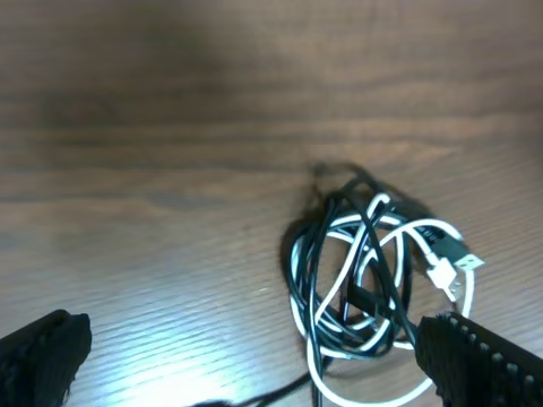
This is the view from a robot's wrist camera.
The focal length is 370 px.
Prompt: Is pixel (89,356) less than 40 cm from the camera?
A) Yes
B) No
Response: A)

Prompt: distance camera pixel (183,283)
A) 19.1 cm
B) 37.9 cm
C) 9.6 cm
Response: A)

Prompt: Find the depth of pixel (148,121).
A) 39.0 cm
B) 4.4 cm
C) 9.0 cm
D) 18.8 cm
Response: D)

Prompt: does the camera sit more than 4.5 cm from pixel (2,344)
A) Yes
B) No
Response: A)

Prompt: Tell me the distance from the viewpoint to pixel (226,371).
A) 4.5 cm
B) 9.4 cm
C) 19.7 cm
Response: C)

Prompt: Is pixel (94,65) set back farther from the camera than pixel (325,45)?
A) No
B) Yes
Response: A)

